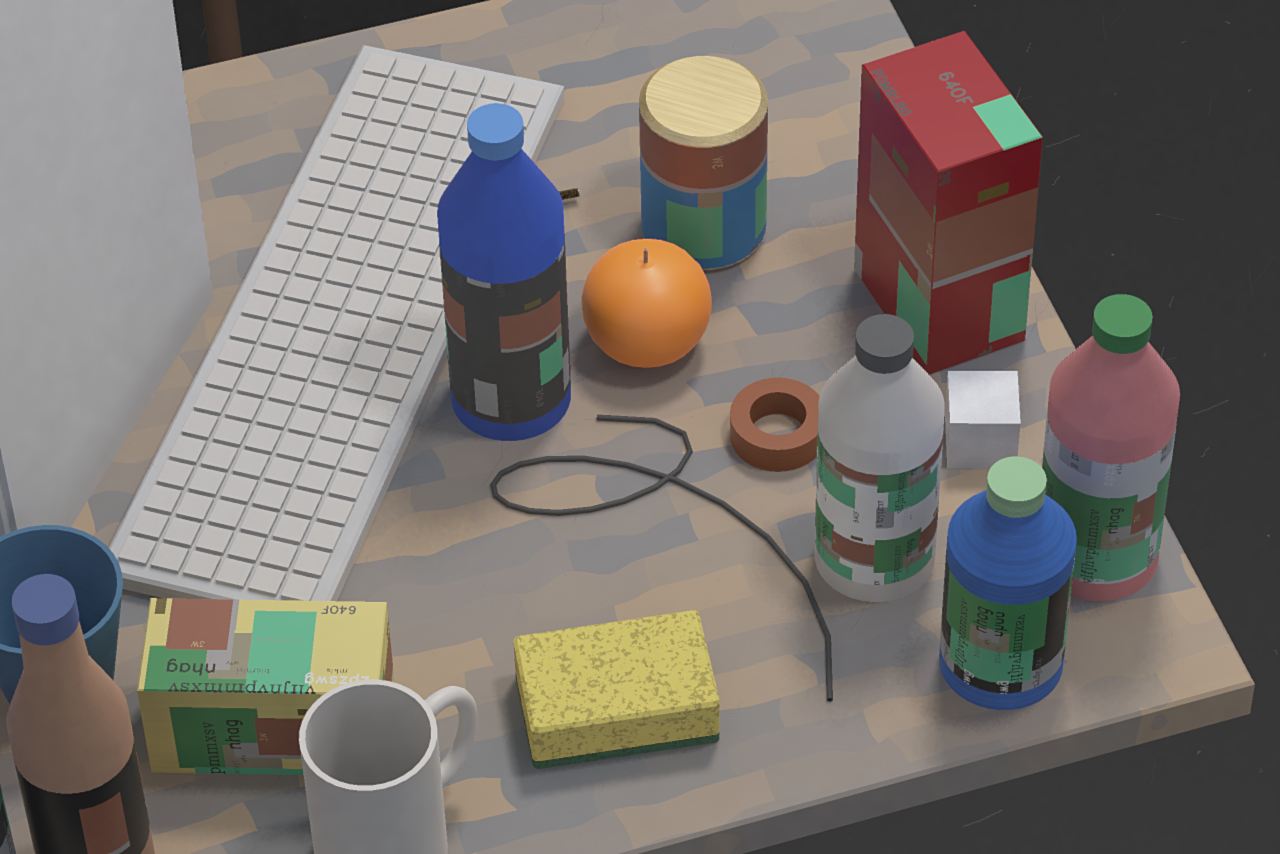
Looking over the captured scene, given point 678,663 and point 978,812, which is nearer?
point 678,663

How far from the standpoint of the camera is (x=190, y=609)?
6.894ft

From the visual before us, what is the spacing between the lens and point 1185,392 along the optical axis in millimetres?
3466

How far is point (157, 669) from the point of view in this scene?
6.810ft

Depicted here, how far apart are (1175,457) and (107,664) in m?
1.488

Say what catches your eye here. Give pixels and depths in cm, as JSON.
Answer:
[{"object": "keyboard", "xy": [321, 349], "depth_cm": 229.8}, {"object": "can", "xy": [704, 159], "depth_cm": 228.1}]

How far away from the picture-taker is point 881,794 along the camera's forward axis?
2117 mm

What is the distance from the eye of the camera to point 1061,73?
12.230ft

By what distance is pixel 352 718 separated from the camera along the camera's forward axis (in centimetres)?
204.7

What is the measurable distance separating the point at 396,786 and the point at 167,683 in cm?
15.4

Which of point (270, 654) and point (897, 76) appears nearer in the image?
point (270, 654)

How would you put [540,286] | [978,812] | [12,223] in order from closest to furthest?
[12,223]
[540,286]
[978,812]

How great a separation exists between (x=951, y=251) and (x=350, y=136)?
0.399 m

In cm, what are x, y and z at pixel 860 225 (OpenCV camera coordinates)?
(12.7, -11.6, 231.8)

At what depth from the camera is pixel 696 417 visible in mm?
2280

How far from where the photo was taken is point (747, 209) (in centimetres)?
232.6

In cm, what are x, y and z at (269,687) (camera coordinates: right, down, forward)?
(-19.1, 13.4, 206.7)

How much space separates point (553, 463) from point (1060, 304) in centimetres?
135.0
